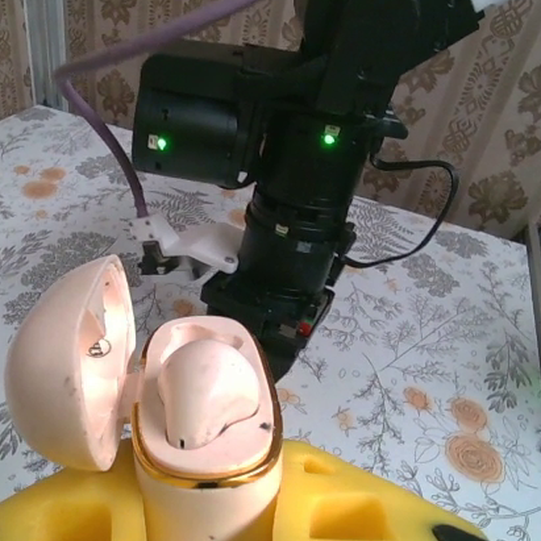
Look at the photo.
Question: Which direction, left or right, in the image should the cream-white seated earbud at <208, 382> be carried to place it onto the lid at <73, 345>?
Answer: left

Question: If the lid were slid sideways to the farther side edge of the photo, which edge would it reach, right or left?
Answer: right

